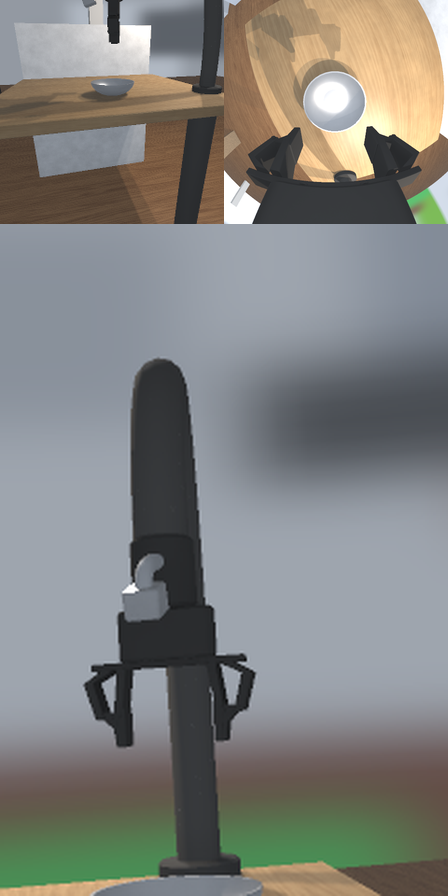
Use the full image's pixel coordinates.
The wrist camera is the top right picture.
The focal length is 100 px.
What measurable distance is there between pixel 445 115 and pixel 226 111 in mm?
2301

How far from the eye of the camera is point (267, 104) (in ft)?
0.849

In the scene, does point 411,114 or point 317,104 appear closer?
point 317,104

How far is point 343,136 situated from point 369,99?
0.130 meters

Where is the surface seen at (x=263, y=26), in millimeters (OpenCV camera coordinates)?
(-212, -251, 176)

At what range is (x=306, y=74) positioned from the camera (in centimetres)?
23.6

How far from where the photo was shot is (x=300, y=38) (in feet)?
0.664

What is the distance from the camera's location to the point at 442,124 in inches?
13.45

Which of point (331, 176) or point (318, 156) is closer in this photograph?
point (318, 156)

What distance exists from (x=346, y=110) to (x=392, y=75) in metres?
0.162

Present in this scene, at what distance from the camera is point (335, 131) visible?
0.806ft

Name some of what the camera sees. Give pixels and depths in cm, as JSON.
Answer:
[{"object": "bowl", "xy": [334, 101], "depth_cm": 25.7}]

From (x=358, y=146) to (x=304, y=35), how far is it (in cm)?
35.1

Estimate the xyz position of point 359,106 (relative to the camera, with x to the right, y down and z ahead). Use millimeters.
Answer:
(56, -13, 244)

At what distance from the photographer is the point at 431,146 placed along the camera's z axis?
1238 mm

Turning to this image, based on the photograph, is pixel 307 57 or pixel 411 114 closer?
pixel 307 57

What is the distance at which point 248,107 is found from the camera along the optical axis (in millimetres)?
928

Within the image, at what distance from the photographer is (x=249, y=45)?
0.628ft
